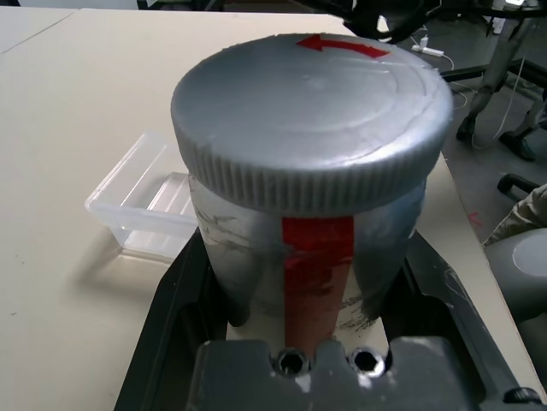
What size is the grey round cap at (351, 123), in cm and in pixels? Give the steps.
Real size ≈ 4.9 cm
Edges: (175, 128), (449, 121)
Apparent size = √((449 - 175)² + (128 - 121)²) = 274 px
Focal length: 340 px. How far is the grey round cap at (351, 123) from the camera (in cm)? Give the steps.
Depth = focal length · real size / apparent size = 340 · 4.9 / 274 = 6.1 cm
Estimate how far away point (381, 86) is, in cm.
6.5
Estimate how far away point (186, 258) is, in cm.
9.0
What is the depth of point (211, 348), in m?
0.064
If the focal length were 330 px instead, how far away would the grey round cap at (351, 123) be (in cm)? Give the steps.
Depth = focal length · real size / apparent size = 330 · 4.9 / 274 = 5.9 cm
